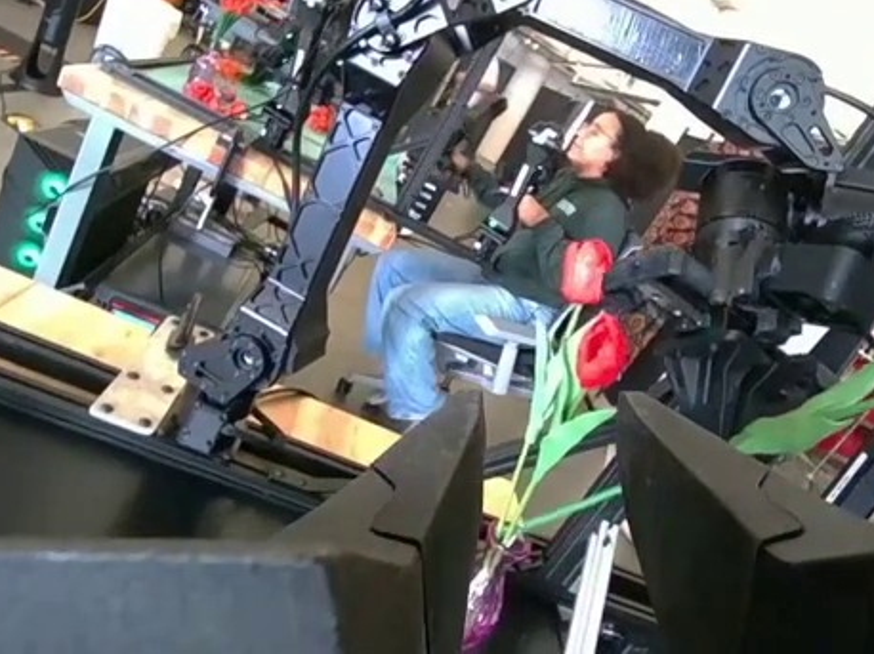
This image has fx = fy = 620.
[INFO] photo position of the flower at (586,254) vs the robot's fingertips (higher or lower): higher
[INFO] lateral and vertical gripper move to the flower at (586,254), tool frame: 4.2 centimetres to the right, then 3.9 centimetres down
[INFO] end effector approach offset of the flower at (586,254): 27.4 centimetres
